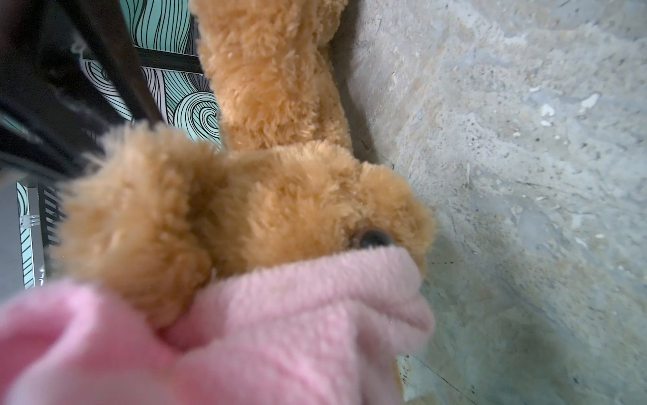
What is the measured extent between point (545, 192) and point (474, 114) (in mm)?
52

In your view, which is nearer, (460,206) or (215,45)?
(215,45)

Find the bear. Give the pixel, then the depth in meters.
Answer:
(280,196), 0.081 meters

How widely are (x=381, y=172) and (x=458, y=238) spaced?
86 mm

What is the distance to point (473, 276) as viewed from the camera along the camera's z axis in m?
0.145

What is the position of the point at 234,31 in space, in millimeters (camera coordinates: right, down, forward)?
(-42, -84, 115)

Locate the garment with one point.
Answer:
[280, 333]

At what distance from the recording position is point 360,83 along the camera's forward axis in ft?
0.656

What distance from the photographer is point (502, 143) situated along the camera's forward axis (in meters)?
0.122

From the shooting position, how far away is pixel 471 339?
0.152 m

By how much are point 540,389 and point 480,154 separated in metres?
0.125

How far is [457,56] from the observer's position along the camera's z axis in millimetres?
134

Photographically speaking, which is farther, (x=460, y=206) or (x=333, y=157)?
(x=460, y=206)

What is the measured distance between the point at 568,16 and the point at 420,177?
94 mm

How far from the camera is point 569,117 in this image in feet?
0.331

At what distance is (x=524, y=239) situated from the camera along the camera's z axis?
0.395 ft

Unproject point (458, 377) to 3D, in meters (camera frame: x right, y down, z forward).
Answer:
(0.102, 0.115, 0.165)

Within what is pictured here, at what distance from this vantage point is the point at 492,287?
13.7 cm

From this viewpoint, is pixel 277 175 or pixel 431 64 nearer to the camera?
pixel 277 175
